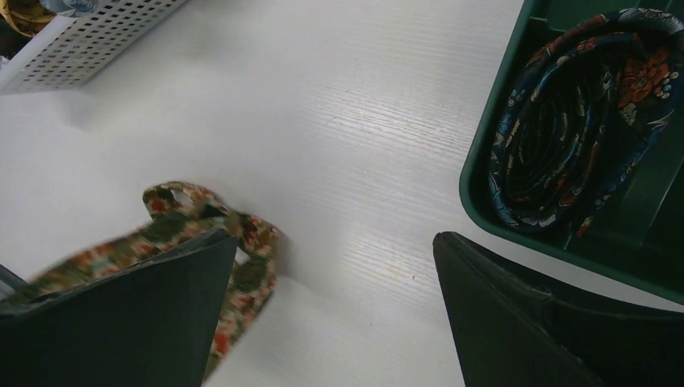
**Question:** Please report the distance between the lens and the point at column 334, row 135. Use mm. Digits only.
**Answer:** 319

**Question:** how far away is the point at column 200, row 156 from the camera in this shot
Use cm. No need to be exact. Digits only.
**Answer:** 38

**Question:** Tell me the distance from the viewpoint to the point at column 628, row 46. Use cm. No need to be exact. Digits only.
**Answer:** 16

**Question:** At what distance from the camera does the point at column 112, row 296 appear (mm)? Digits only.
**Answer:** 74

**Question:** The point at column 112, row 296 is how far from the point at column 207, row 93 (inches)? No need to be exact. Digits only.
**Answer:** 13

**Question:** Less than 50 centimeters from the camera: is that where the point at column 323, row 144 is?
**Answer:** yep

